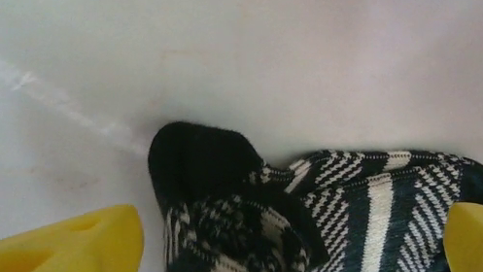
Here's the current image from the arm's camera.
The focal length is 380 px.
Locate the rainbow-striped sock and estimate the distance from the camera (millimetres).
No rainbow-striped sock in this image
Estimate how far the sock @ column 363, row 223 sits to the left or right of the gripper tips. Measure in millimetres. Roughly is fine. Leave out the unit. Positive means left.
-32
